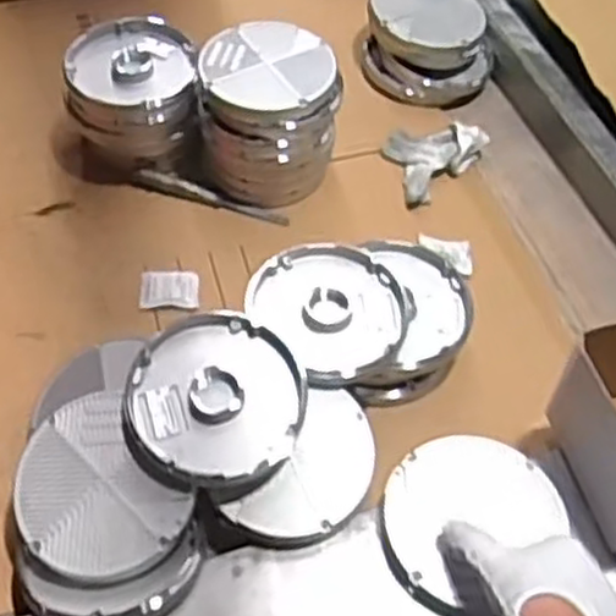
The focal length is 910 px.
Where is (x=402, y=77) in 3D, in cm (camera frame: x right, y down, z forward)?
(12.3, -29.8, 115.5)

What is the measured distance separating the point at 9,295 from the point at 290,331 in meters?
0.306

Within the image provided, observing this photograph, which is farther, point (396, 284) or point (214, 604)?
point (396, 284)

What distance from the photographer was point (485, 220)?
1.023 metres

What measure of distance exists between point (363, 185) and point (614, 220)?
0.276 m

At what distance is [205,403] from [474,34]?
2.108 feet

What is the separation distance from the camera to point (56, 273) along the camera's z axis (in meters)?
0.943

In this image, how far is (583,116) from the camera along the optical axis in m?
1.058

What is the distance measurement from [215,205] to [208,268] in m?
0.088

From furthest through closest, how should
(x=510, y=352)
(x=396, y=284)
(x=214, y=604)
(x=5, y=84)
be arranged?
(x=5, y=84)
(x=510, y=352)
(x=396, y=284)
(x=214, y=604)

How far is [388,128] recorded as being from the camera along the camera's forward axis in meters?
1.092

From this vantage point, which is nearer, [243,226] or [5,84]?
[243,226]

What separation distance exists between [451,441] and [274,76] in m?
0.409

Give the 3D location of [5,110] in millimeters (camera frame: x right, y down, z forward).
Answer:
(-364, -237, 1067)

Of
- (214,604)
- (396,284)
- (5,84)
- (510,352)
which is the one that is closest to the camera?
(214,604)

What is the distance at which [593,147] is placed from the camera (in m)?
1.029

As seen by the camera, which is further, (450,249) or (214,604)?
(450,249)

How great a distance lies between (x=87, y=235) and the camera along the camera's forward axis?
0.977 m

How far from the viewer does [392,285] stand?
85.6 cm

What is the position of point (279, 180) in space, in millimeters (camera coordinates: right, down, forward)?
(-31, -140, 989)

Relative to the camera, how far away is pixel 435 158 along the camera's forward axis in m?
1.055

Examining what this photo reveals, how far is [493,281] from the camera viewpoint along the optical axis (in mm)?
983

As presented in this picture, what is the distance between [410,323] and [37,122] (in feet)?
1.693
